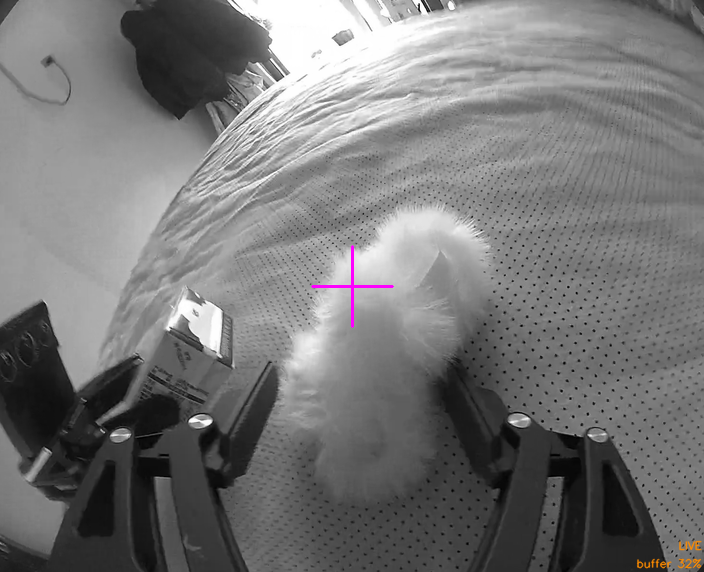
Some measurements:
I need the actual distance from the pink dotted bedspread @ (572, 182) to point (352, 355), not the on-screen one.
Roughly 0.155 meters.

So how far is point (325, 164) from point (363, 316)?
My estimate is 0.219 meters.

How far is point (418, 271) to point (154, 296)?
I get 0.408 meters.

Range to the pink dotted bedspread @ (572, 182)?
About 0.127 meters.

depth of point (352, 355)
Roughly 0.092 meters.

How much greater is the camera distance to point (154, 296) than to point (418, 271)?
It's 0.264 meters deeper.

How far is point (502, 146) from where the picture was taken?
That's 0.167 meters.

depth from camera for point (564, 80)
Its depth is about 0.171 meters.

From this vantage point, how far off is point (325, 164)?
Close to 0.268 meters.

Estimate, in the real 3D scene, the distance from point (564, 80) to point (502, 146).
About 0.140 meters, straight-line.

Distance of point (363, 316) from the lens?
It's about 0.092 meters away.

